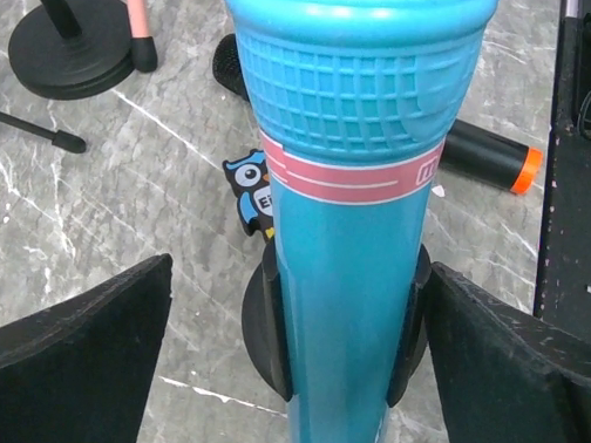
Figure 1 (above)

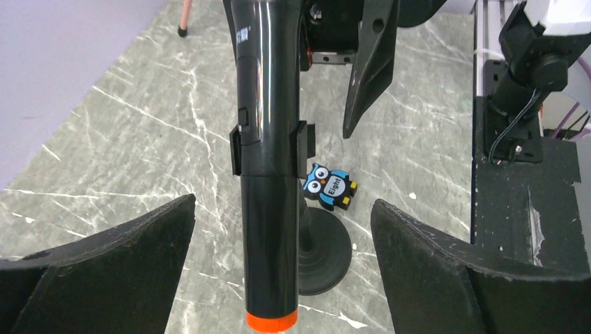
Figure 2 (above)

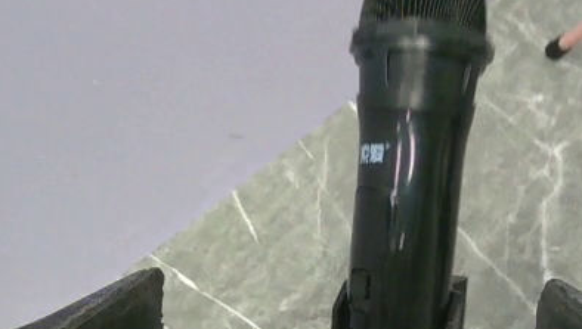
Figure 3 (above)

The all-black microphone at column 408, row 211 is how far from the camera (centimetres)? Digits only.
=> 20.7
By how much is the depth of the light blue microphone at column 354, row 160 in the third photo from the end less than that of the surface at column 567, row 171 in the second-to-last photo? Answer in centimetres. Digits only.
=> 30.5
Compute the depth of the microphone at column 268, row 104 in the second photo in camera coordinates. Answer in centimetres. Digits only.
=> 16.1
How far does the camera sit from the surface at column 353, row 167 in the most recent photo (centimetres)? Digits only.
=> 58.9
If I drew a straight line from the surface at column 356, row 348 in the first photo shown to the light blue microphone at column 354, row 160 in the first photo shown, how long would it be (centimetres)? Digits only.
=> 5.3
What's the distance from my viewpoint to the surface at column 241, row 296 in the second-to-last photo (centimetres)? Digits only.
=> 36.2
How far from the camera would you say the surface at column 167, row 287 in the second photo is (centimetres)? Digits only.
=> 11.9
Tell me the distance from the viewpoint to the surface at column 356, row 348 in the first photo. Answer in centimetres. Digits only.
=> 12.1
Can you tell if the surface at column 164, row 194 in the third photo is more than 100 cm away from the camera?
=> No.
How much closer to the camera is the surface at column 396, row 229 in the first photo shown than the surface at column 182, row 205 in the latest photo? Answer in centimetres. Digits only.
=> 47.3
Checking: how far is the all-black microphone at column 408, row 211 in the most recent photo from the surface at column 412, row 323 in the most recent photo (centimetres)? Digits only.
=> 3.7
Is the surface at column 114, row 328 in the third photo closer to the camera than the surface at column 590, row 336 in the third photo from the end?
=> Yes.
